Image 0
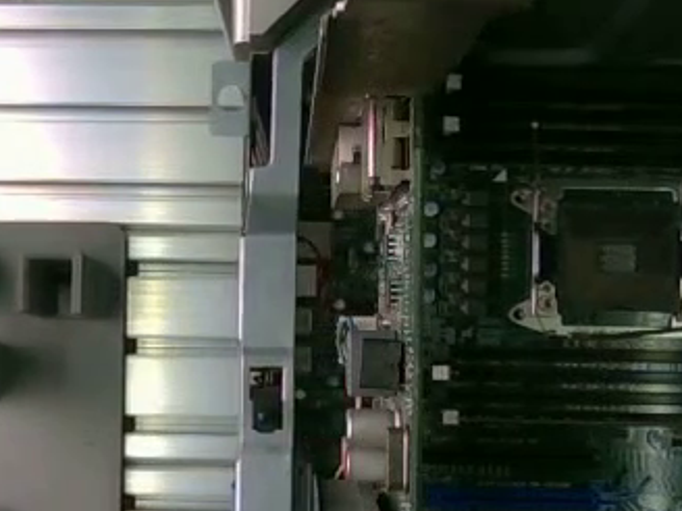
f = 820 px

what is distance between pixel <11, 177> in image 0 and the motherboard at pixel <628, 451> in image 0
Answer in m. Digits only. 0.338
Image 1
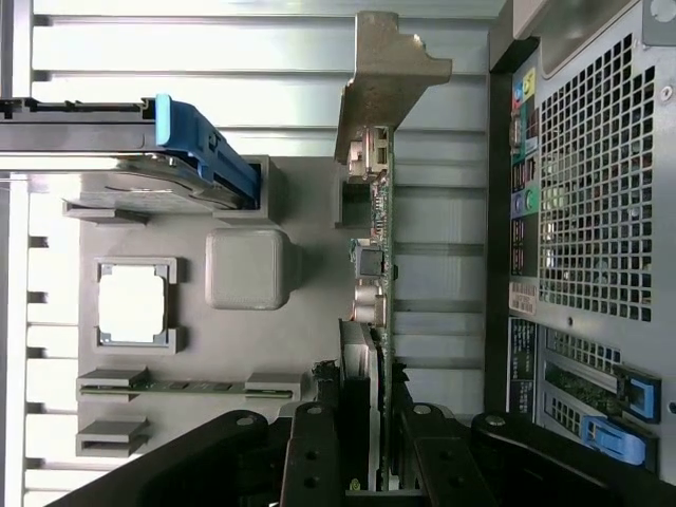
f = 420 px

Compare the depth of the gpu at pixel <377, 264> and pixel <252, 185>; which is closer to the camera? gpu at pixel <377, 264>
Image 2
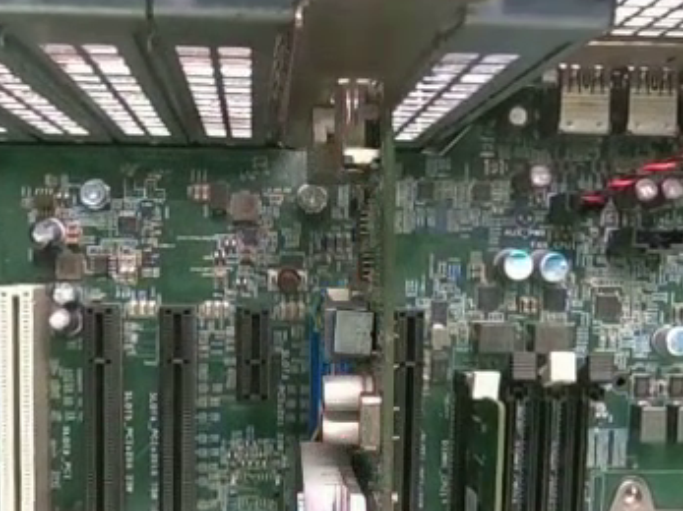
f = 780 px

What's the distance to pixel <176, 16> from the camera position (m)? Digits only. 0.105
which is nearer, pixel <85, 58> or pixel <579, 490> pixel <85, 58>
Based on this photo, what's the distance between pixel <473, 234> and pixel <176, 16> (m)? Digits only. 0.129
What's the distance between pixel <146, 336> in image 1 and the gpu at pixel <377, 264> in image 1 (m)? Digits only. 0.197
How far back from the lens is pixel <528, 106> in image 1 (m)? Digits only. 0.249
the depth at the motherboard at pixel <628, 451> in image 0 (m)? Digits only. 0.387
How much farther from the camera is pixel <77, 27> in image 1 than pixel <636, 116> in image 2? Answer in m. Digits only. 0.093
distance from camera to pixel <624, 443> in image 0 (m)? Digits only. 0.388
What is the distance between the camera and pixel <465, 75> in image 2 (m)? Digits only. 0.136
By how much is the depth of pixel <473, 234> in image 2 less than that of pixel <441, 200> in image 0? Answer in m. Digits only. 0.185
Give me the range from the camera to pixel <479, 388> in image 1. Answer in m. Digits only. 0.289
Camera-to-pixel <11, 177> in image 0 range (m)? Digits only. 0.424
